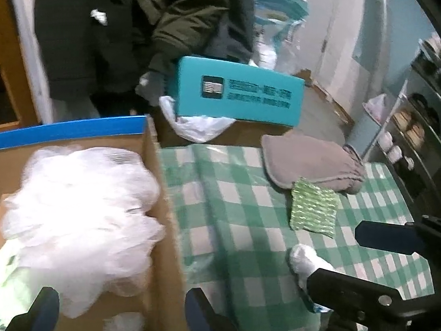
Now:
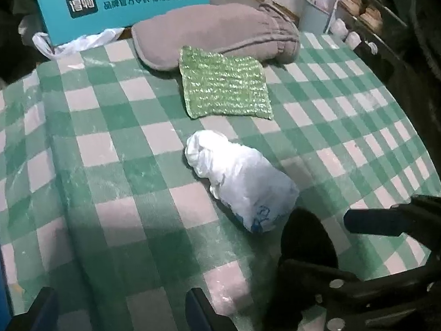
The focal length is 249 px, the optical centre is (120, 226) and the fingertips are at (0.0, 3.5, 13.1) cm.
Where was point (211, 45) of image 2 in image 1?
[313, 176]
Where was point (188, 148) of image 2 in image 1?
[293, 253]
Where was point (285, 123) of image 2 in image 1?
[340, 242]
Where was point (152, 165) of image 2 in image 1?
[270, 258]
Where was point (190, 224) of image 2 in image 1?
[286, 301]
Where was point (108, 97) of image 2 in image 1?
[246, 197]
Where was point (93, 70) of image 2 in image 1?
[235, 168]
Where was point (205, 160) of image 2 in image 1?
[304, 264]
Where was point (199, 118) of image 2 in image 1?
[295, 230]
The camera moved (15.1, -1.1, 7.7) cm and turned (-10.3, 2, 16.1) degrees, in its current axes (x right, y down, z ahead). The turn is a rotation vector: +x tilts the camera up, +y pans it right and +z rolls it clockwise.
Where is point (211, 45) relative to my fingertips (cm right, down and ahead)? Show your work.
In image 1: (313, 176)
Lens distortion: too large to triangulate
Depth ≈ 20.9 cm
Right of the camera ≈ 10.0 cm
Down from the camera ≈ -20.1 cm
From the fingertips = (right, down, depth) - fingertips = (10.0, -20.1, 20.9) - (0.0, 3.5, 13.1) = (10.0, -23.6, 7.8) cm
Is that point where the fingertips would close? no
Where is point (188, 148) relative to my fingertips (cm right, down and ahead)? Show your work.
In image 1: (293, 253)
Lens distortion: too large to triangulate
Depth ≈ 18.3 cm
Right of the camera ≈ 5.3 cm
Down from the camera ≈ -6.1 cm
From the fingertips = (right, down, depth) - fingertips = (5.3, -6.1, 18.3) - (0.0, 3.5, 13.1) = (5.3, -9.6, 5.2) cm
Is that point where the fingertips would close? no
